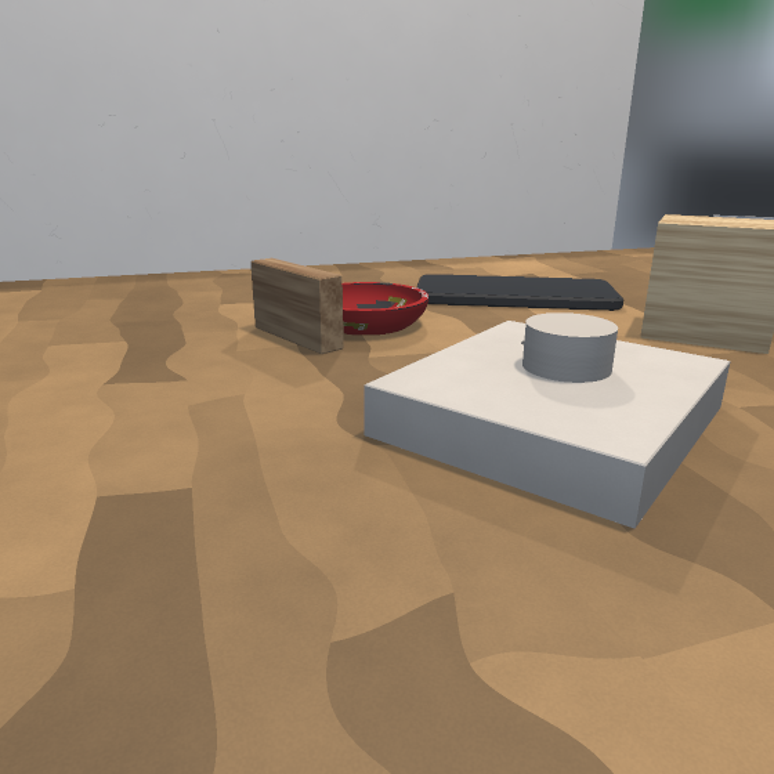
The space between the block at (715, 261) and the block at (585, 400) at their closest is 83 mm.
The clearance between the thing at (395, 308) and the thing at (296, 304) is 5 mm.
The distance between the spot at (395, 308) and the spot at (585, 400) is 155 mm.
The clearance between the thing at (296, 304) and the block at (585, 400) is 77 mm.
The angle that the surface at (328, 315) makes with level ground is 90 degrees.
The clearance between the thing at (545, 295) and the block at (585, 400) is 110 mm.
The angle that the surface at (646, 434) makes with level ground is 0 degrees.
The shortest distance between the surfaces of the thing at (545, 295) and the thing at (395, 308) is 24 mm.
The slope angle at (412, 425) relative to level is 90 degrees.
